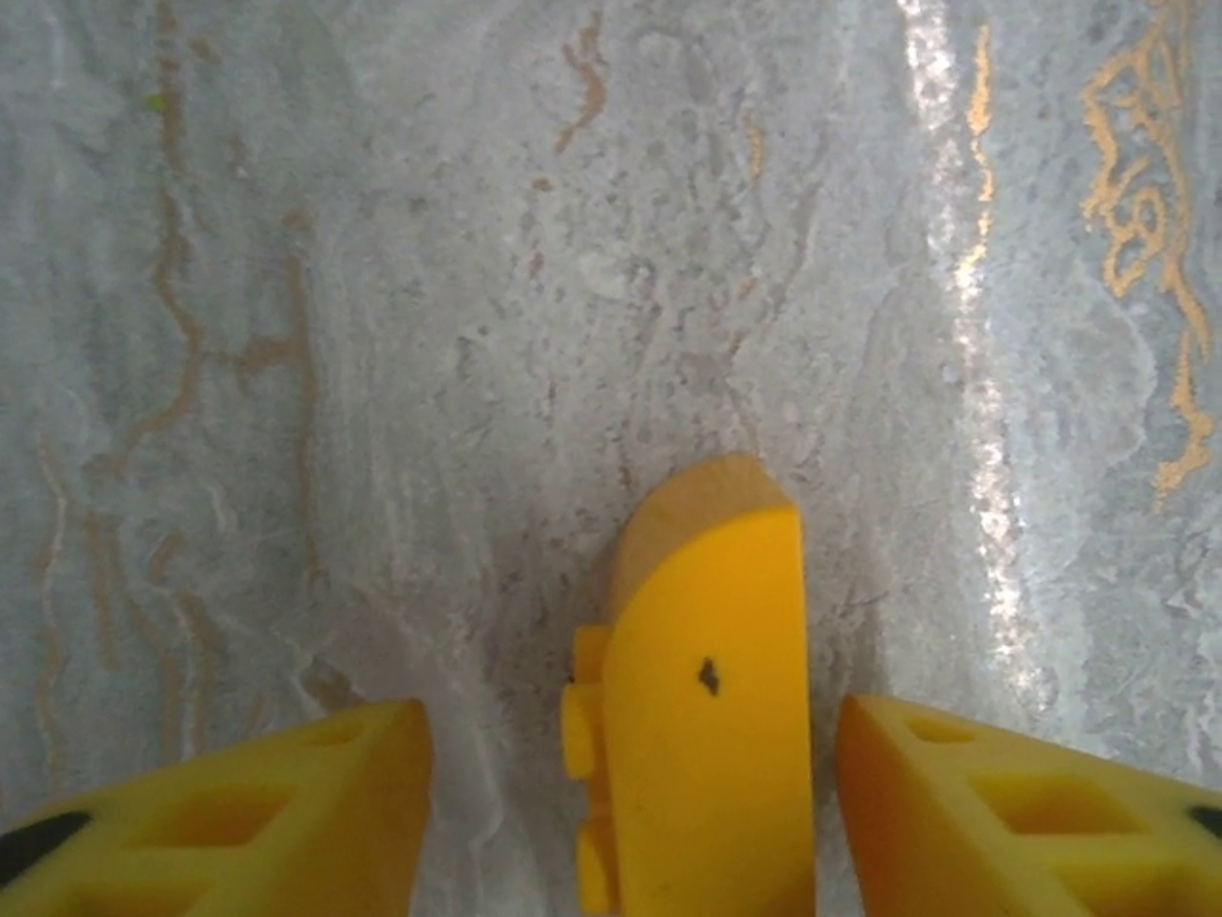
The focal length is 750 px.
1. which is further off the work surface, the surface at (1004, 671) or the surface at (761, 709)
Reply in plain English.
The surface at (761, 709) is higher.
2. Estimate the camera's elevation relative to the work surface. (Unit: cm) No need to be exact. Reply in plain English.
It's 10 centimetres up.
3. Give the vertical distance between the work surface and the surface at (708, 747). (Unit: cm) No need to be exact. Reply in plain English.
It's 3 centimetres up.
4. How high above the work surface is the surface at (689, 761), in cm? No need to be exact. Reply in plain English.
It's 3 centimetres up.
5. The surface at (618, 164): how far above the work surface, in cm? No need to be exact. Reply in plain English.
It's 0 centimetres up.
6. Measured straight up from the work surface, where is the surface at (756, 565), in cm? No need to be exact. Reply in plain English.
It's 3 centimetres up.
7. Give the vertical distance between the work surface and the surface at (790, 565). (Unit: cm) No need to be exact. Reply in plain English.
Its height is 3 centimetres.
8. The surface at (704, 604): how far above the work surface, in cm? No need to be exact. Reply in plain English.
It's 3 centimetres up.
